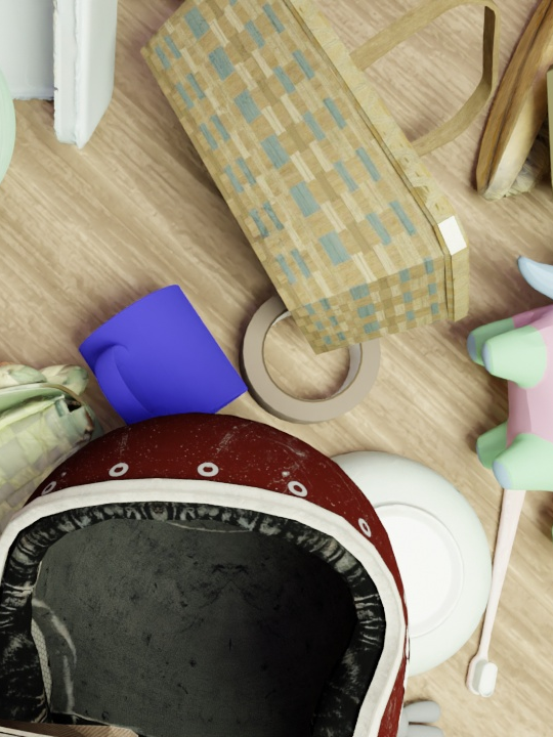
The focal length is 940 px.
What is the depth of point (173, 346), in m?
0.569
